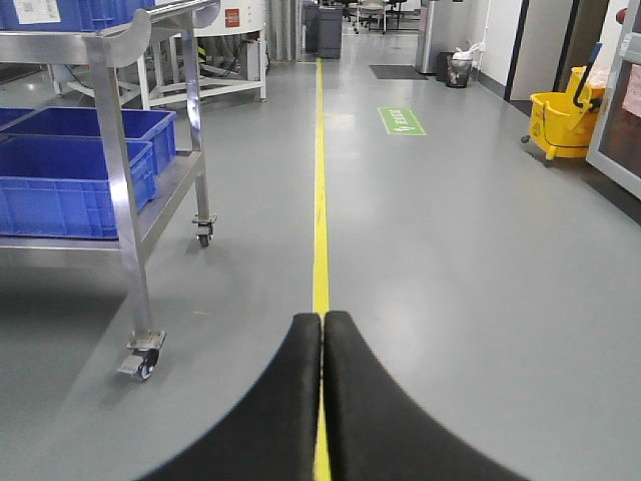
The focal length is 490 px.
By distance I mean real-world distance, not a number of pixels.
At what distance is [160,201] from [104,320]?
1.447ft

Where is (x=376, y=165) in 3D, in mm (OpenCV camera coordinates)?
(338, -349, 2963)

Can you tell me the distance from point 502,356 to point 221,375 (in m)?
0.84

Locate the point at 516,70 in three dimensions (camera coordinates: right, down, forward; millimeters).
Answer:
(1743, -1362, 4424)

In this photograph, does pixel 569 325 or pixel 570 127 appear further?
pixel 570 127

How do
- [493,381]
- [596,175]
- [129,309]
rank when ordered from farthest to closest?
[596,175] → [129,309] → [493,381]

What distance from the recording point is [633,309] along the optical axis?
1766 mm

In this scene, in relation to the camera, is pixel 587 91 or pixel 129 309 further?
pixel 587 91

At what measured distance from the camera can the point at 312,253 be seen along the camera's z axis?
80.13 inches

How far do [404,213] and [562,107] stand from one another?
1349mm

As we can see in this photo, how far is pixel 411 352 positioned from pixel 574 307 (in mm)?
673

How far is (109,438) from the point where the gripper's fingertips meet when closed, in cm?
130.2

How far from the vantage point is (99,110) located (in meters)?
1.07

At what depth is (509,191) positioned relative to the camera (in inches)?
105.50

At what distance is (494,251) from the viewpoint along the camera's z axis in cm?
210.3

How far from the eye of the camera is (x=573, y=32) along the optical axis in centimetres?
418.3

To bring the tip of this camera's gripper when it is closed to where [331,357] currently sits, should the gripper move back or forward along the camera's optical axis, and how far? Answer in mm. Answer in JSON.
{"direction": "back", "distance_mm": 26}

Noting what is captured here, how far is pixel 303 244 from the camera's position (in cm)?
210.0

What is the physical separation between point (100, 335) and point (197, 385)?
0.40m

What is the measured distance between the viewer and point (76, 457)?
1163 millimetres

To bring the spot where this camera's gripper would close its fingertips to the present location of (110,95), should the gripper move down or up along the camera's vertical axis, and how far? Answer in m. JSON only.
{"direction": "up", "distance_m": 0.307}

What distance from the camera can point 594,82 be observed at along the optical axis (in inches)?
105.62

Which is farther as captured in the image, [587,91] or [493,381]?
[587,91]

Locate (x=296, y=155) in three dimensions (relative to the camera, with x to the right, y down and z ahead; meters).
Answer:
(-0.140, -0.424, 3.071)

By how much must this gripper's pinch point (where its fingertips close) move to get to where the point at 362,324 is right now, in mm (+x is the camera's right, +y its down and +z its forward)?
(140, 301, 1514)

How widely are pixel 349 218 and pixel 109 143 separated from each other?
136.3 centimetres

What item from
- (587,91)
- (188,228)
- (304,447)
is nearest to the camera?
(304,447)
